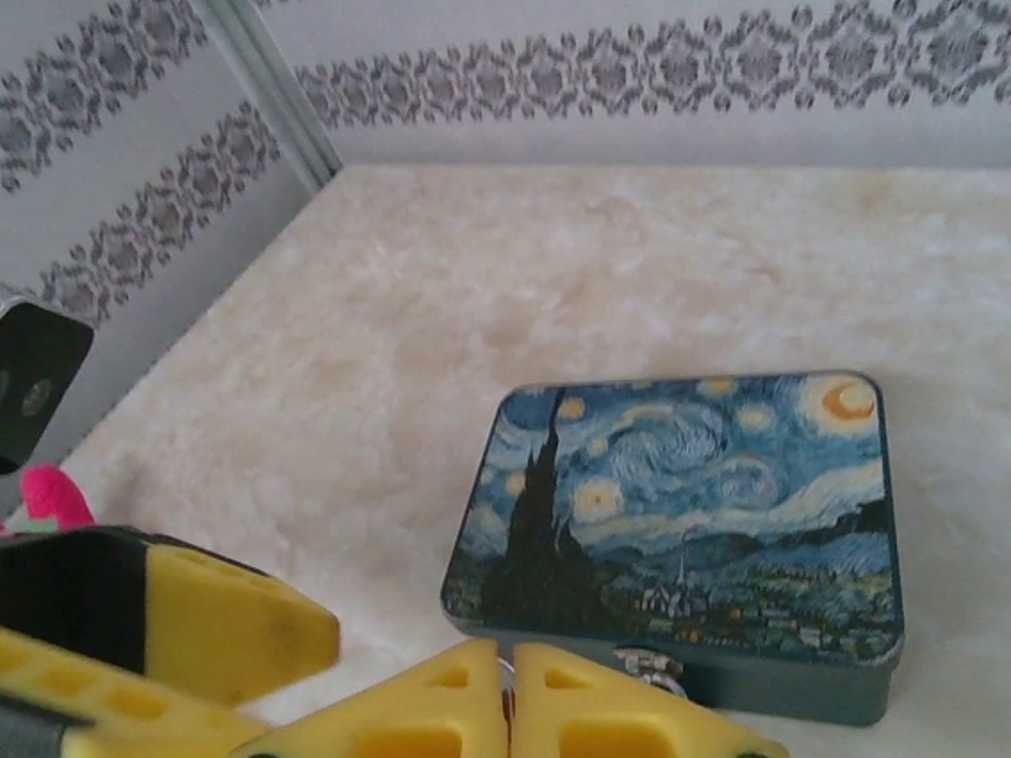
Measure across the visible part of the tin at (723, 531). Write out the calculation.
True size ~ 17.2 cm
Edge pixels: (470, 500), (895, 553)
Size in pixels = sqrt((895 - 470)**2 + (553 - 500)**2) = 428 px
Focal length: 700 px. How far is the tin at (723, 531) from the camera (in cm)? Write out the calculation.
Distance from the camera = focal length * true size / size in pixels = 700 * 17.2 / 428 = 28.1 cm
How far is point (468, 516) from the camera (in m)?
0.321
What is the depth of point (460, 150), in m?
0.704
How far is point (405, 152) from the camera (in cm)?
74.8
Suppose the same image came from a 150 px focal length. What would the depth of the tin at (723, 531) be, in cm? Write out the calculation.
Distance from the camera = focal length * true size / size in pixels = 150 * 17.2 / 428 = 6.0 cm
